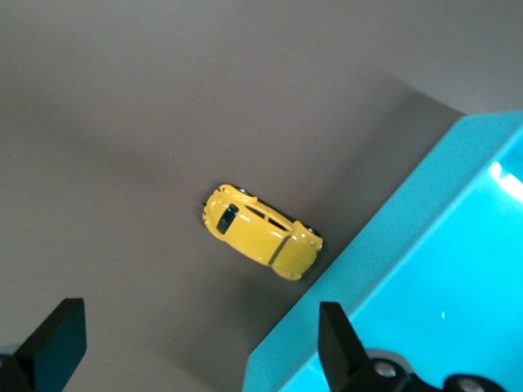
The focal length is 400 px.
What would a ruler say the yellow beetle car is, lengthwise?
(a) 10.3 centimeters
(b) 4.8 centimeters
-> (a)
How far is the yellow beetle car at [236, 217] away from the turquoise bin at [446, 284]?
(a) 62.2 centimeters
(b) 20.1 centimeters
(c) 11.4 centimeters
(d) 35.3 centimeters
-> (b)
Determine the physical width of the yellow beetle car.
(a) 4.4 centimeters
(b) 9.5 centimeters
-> (a)
